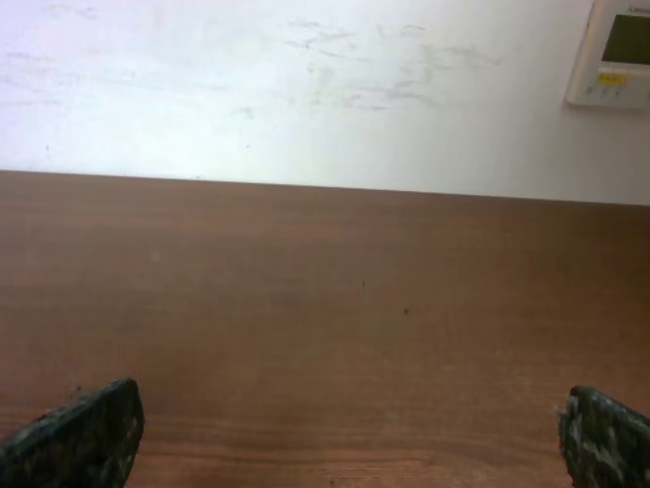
Depth comparison between the surface at (155, 126) and the surface at (316, 380): which is farther? Answer: surface at (155, 126)
Of the surface at (404, 458) and the surface at (31, 449), which lies nearer to the camera? Answer: surface at (31, 449)
how far the surface at (0, 418) from the surface at (155, 126)
Report lengths in cm. Answer: 40
Estimate depth: the surface at (0, 418). Report lengths in cm. Answer: 28
In this picture, how far from the camera is the surface at (554, 389) (cm)? Answer: 32
Estimate how far from the lens the surface at (350, 439) is. Report lengths in cm. Answer: 28
Distance from the surface at (316, 380) to the surface at (554, 389) (cm)? Answer: 18
